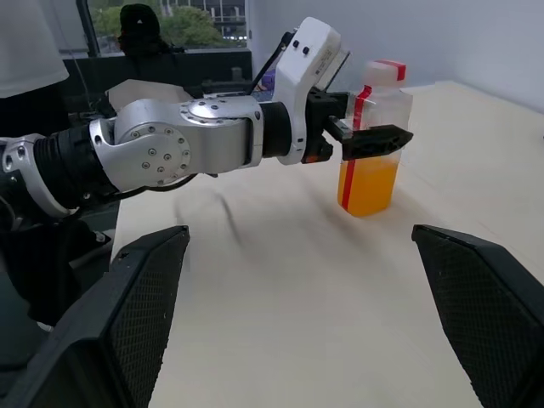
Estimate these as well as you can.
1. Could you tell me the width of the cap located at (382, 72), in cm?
2.7cm
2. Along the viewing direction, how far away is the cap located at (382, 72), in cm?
32.1cm
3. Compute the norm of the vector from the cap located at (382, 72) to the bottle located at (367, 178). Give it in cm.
10.9cm
